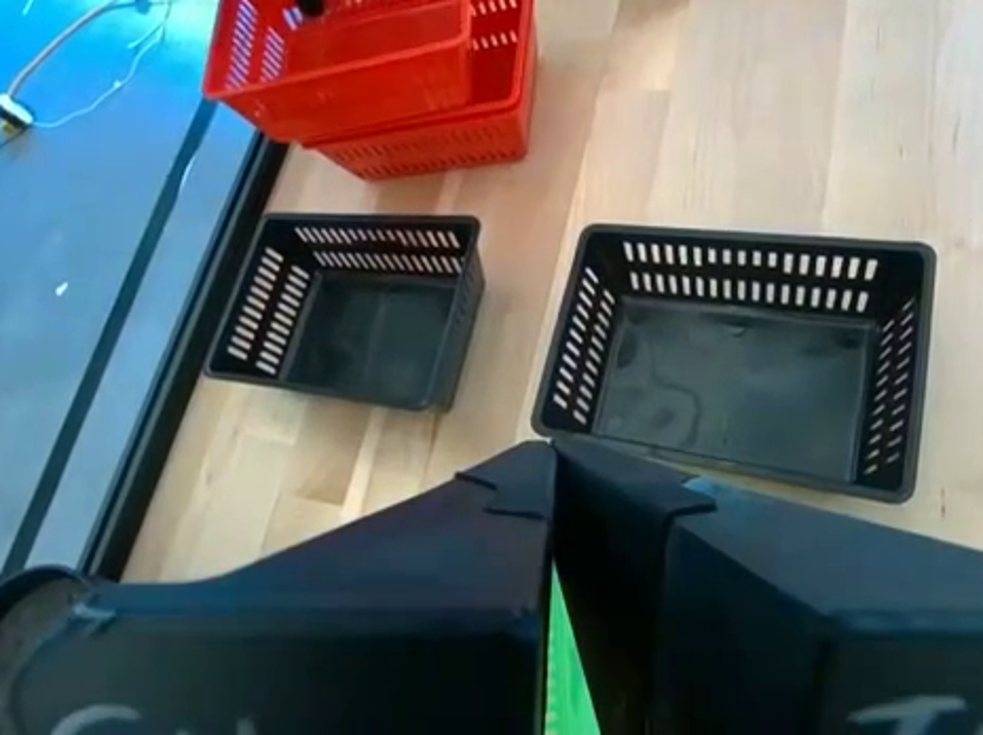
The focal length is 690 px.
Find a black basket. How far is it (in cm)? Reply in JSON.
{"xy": [738, 353], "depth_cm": 34.7}
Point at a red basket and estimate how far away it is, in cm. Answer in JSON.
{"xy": [358, 68], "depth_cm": 36.5}
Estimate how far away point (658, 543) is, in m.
0.063
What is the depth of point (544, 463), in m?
0.091
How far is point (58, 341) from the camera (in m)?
2.026
